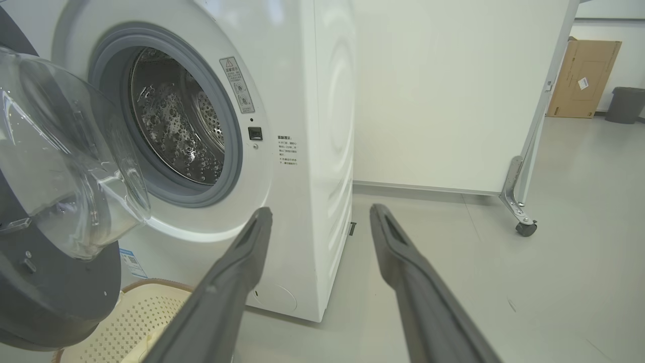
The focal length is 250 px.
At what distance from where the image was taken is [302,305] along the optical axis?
1.804ft

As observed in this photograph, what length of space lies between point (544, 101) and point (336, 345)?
0.986m

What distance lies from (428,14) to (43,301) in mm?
1012

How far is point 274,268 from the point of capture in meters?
0.515

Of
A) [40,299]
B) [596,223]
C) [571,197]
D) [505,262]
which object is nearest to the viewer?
[40,299]

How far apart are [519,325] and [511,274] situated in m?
0.174

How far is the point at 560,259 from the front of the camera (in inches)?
29.15

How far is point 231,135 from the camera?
40.8 centimetres

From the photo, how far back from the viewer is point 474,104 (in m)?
0.855

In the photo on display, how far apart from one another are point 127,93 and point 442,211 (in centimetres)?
105.8

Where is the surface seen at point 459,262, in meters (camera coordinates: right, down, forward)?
(0.424, 0.249, 0.760)

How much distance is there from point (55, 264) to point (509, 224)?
1.174 m

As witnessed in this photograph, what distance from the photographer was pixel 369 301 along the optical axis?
0.649 meters

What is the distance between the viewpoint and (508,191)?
3.157ft

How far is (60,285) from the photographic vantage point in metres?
0.247

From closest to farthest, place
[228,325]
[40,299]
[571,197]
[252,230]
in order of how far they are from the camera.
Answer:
[228,325] → [252,230] → [40,299] → [571,197]

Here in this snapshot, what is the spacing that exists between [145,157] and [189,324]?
0.592m

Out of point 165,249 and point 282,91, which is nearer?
point 282,91

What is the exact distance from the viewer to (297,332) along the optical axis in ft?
1.905

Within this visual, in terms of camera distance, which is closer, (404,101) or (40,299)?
(40,299)

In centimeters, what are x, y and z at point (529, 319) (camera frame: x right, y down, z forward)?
(50.2, 33.3, 58.1)

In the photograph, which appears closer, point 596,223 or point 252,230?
point 252,230

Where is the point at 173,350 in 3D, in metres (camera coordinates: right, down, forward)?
(-0.033, 0.038, 0.055)
